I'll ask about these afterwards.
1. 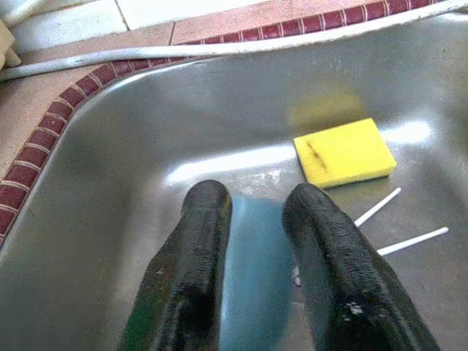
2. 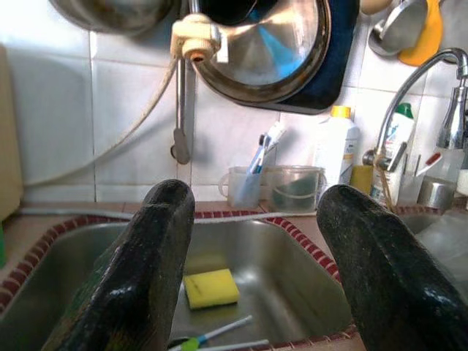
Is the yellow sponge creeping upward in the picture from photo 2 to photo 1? yes
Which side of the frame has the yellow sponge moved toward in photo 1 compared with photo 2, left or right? right
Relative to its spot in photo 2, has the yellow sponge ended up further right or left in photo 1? right
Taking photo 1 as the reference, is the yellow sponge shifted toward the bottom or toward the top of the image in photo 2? toward the bottom
